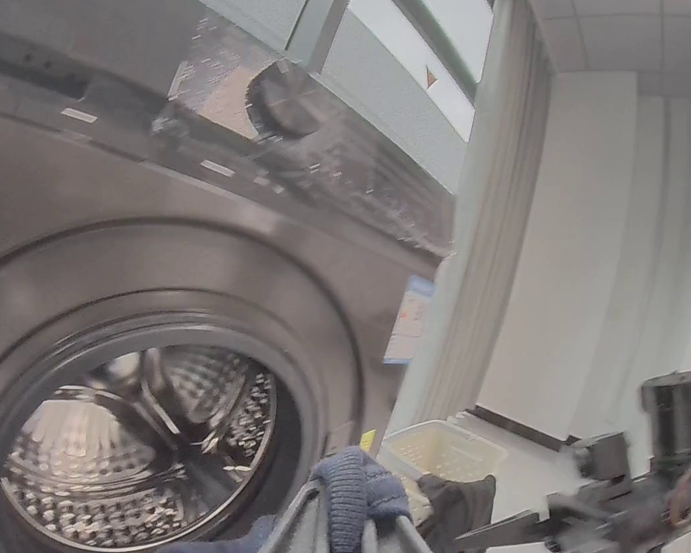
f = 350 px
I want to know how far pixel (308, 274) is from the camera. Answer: Around 30.2cm
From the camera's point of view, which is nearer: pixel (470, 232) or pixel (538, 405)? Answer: Pixel (470, 232)
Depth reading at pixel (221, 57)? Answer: Around 20.3cm
